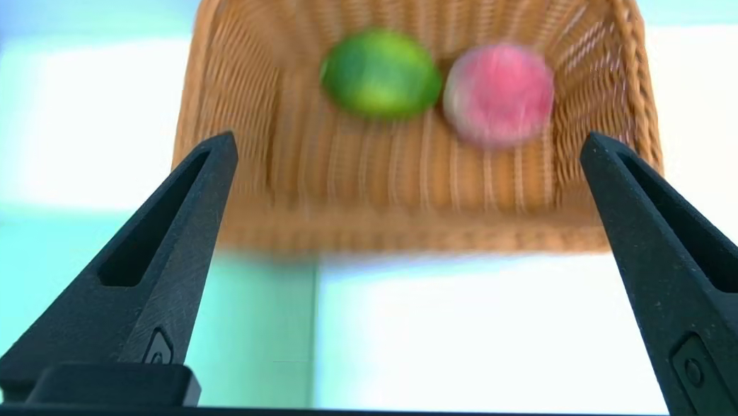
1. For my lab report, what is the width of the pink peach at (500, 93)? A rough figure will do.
Approximately 73 mm.
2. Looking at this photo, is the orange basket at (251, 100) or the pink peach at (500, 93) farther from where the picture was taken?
The orange basket is farther.
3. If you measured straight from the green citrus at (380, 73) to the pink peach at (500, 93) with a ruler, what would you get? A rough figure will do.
Looks like 80 mm.
